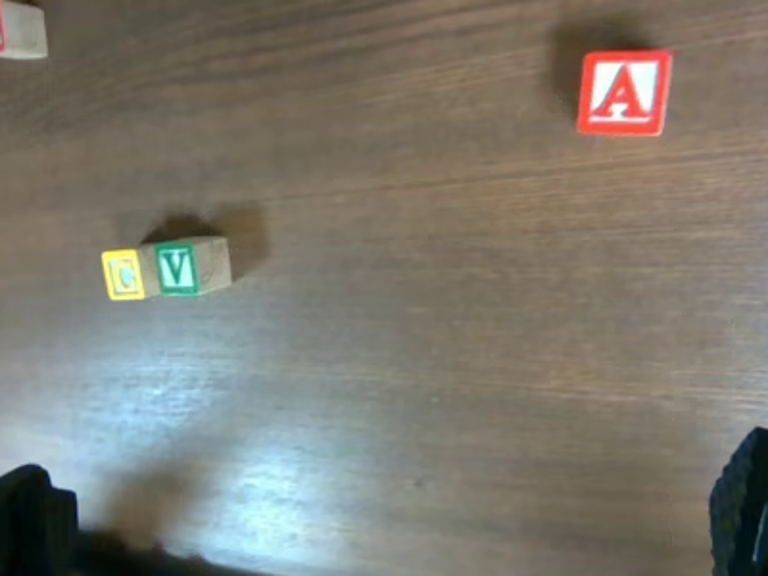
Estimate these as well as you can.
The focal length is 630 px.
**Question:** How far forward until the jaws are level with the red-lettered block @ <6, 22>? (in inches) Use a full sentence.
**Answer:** In the pointing direction, the distance still to close between the jaws and the red-lettered block @ <6, 22> is 13.4 inches.

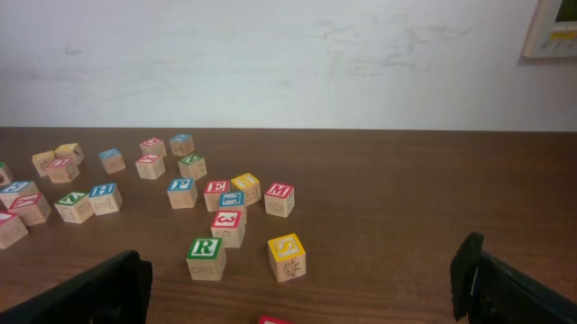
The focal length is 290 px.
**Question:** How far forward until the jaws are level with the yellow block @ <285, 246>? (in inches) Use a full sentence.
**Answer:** In the pointing direction, the distance still to close between the jaws and the yellow block @ <285, 246> is 6.3 inches.

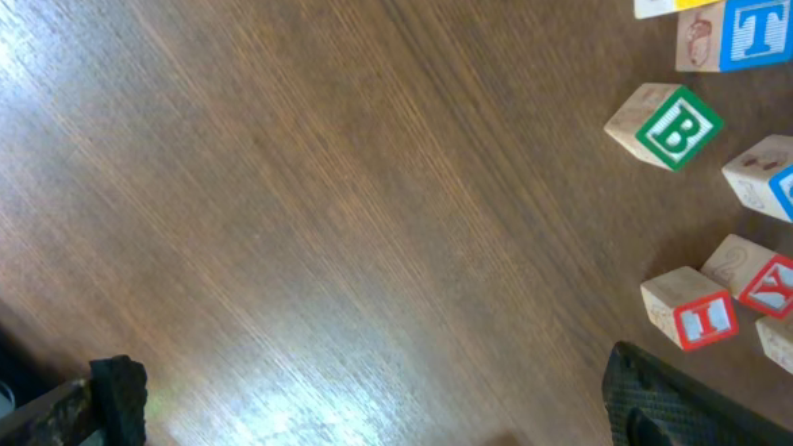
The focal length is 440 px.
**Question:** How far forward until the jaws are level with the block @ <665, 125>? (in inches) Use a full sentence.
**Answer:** In the pointing direction, the distance still to close between the jaws and the block @ <665, 125> is 5.4 inches.

